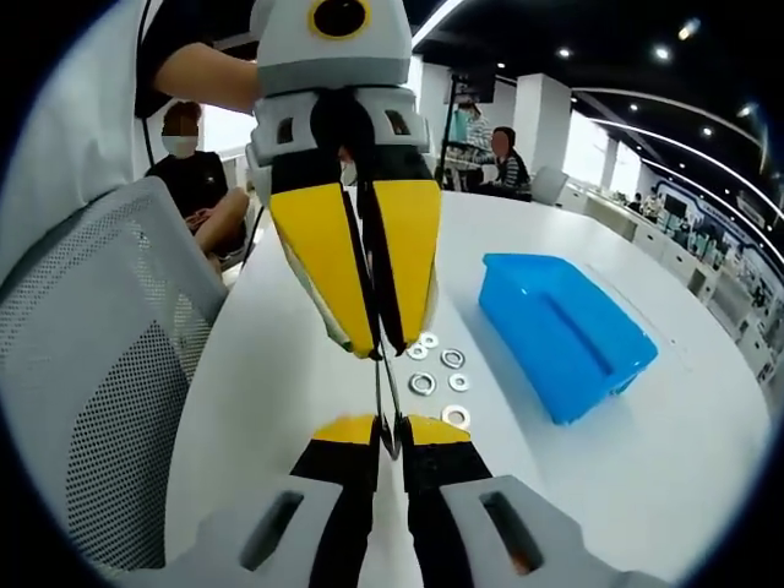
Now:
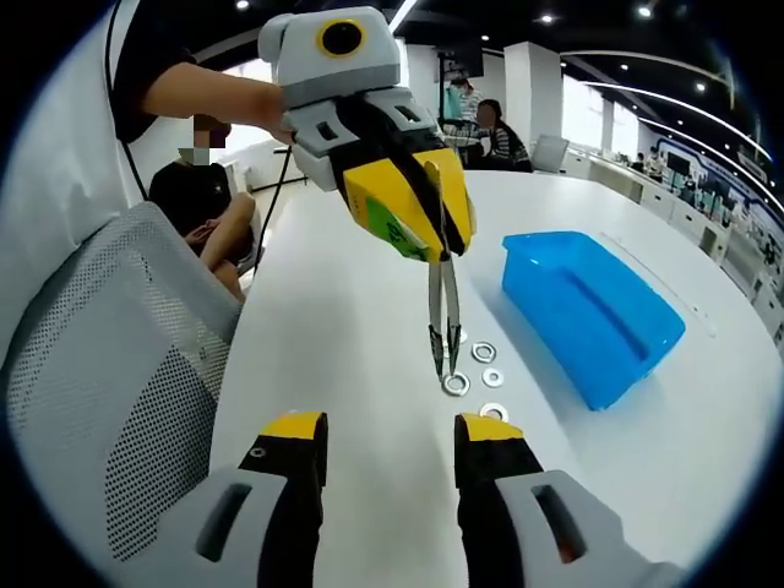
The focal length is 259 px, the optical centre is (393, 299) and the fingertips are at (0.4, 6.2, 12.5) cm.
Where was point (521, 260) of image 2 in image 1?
[499, 277]
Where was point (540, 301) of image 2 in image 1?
[513, 316]
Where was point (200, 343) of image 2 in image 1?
[179, 332]
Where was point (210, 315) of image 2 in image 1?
[197, 297]
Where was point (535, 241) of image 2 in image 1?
[516, 262]
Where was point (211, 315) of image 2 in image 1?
[198, 297]
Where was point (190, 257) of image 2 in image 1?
[187, 237]
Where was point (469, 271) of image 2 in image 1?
[447, 282]
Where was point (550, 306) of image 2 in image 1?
[522, 321]
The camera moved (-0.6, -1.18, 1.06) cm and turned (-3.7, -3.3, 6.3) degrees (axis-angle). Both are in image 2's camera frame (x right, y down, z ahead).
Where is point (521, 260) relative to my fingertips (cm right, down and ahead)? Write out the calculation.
Same point in image 1: (499, 277)
Lens distortion: too large to triangulate
Estimated depth ≈ 19.5 cm
Right of the camera ≈ 10.6 cm
Down from the camera ≈ -3.2 cm
From the fingertips = (right, down, depth) - fingertips = (10.6, -3.2, 19.5) - (0.4, 6.2, 12.5) = (10.2, -9.4, 7.0) cm
Between the fingers? no
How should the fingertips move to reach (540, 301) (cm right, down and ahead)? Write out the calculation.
Same point in image 1: (513, 316)
Lens distortion: large, but it has little effect on this depth
Corrected for the turn = (513, 316) rotated by (3.7, 3.3, -6.3) degrees = (532, 285)
Shift in y = 285 - 301 = -16 px
Pixels from centre = 285 - 299 = -14 px
Depth = (focal length * move down - pixels from centre * move ahead) / shift = (259 * (-1.18) - (-14) * 1.06) / (-16) = (-305.62 - (-14.84)) / (-16) = -290.78 / (-16) = 18.2 cm
Right of the camera ≈ 11.7 cm
Down from the camera ≈ 0.2 cm
From the fingertips = (right, down, depth) - fingertips = (11.7, 0.2, 18.2) - (0.4, 6.2, 12.5) = (11.3, -6.0, 5.7) cm
Between the fingers? no
